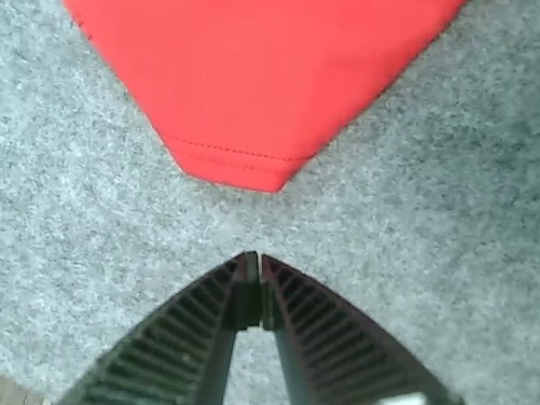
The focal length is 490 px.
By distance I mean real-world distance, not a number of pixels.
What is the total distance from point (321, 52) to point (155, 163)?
9.1 cm

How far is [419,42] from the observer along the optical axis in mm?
168

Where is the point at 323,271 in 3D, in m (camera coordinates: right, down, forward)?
(0.023, 0.029, 0.206)

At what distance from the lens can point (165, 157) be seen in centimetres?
21.7

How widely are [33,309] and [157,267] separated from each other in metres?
0.073

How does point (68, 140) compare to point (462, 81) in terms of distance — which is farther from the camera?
point (68, 140)

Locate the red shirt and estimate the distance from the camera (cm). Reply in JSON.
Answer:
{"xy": [268, 42], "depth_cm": 17.8}

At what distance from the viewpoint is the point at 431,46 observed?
179 millimetres

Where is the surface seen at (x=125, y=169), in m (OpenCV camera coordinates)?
(-0.065, -0.015, 0.223)

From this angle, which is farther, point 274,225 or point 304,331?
point 274,225

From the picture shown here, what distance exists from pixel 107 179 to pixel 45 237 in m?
0.046

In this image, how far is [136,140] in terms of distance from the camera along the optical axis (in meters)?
0.219

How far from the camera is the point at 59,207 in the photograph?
236mm

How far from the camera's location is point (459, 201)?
0.186 meters

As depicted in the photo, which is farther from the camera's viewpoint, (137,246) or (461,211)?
(137,246)

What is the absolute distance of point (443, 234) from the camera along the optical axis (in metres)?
0.189

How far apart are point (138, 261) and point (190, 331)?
134 mm

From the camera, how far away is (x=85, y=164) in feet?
0.749
